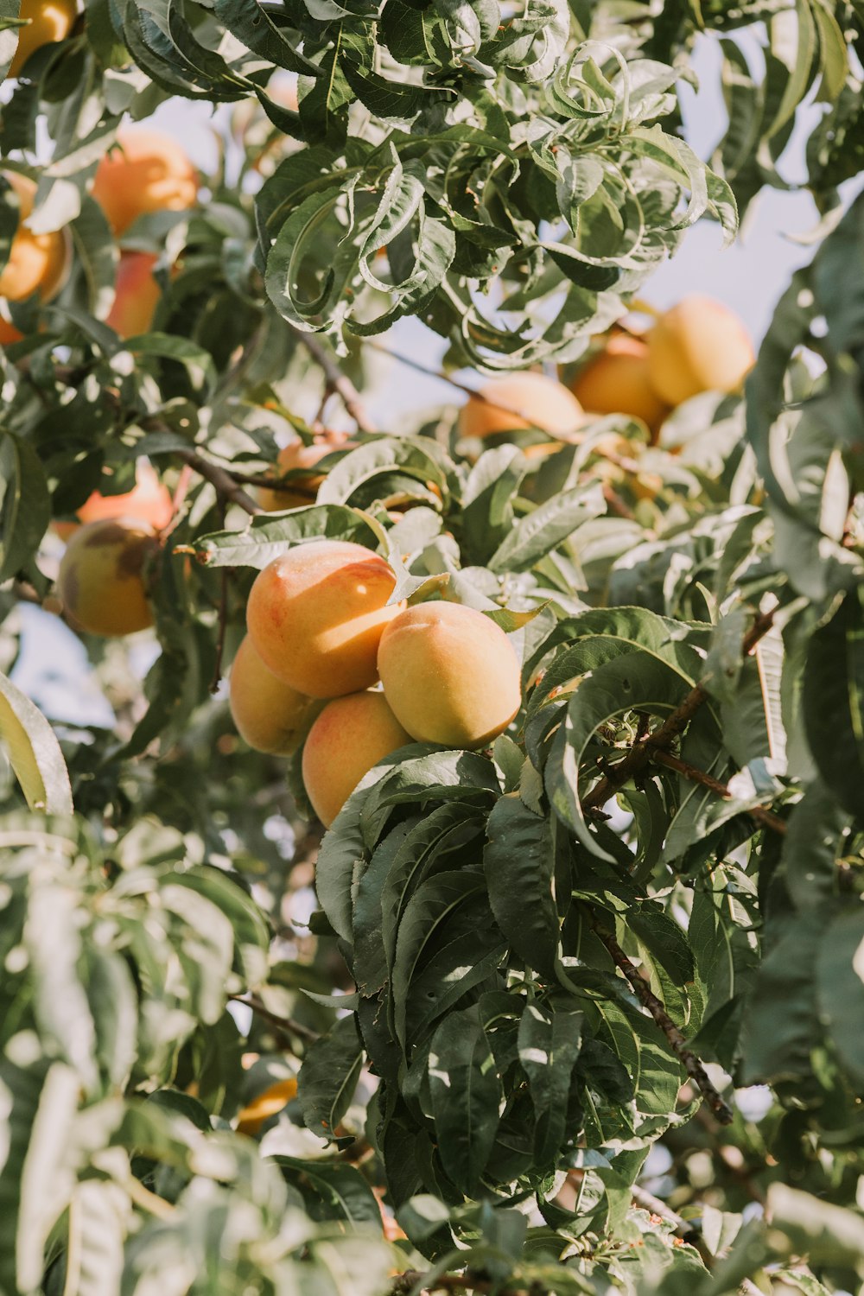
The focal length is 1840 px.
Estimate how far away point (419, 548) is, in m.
0.994
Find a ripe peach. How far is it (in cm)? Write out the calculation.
Pixel: (321, 616)
Edge pixels: (302, 692), (341, 541)
Apparent size = sqrt((341 - 302)**2 + (692 - 541)**2) = 156 px
True size ~ 7.8 cm
Depth = focal length * true size / apparent size = 1840 * 7.8 / 156 = 92.0 cm
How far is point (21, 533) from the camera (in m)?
1.103
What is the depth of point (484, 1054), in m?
0.760
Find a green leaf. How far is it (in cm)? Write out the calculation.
Pixel: (464, 1096)
Edge pixels: (460, 1013), (467, 1192)
Apparent size = sqrt((467 - 460)**2 + (1192 - 1013)**2) = 179 px
True size ~ 7.4 cm
Depth = focal length * true size / apparent size = 1840 * 7.4 / 179 = 76.1 cm
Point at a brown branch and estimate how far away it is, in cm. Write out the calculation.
Pixel: (666, 1028)
Edge pixels: (596, 924), (728, 1124)
Apparent size = sqrt((728 - 596)**2 + (1124 - 924)**2) = 240 px
True size ~ 9.9 cm
Depth = focal length * true size / apparent size = 1840 * 9.9 / 240 = 75.9 cm
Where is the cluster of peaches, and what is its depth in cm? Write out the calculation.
Pixel: (349, 657)
Edge pixels: (240, 647), (519, 696)
Apparent size = sqrt((519 - 240)**2 + (696 - 647)**2) = 283 px
True size ~ 14.1 cm
Depth = focal length * true size / apparent size = 1840 * 14.1 / 283 = 91.7 cm
